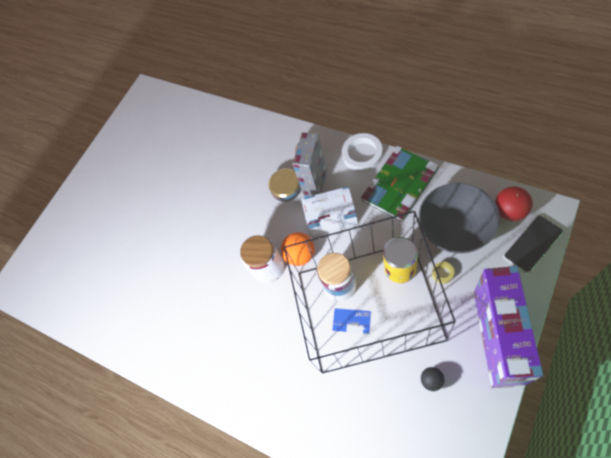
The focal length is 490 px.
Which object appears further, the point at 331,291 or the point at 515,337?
the point at 331,291

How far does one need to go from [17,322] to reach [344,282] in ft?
5.286

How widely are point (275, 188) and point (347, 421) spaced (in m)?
0.585

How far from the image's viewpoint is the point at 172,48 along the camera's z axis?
8.288 feet

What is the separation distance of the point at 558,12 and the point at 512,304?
1855mm

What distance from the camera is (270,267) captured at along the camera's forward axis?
1120mm

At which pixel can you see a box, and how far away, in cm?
(329, 211), 116.6 cm

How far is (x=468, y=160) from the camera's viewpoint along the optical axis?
1.970 meters

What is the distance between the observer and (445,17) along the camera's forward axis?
2302 millimetres

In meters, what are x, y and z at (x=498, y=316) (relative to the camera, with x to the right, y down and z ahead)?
(0.365, 0.166, 0.923)

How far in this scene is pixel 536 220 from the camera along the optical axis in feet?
3.743

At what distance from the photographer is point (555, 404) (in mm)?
1389

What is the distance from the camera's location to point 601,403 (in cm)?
104.3

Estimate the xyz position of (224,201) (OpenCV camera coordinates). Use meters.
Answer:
(-0.219, -0.075, 1.319)

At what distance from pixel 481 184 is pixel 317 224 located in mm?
419

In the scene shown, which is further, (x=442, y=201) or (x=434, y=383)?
(x=442, y=201)

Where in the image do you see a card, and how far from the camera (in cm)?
(351, 321), 112.4 cm

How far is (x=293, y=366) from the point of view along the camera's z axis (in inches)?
43.49

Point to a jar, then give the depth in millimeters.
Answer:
[336,276], 1037 millimeters
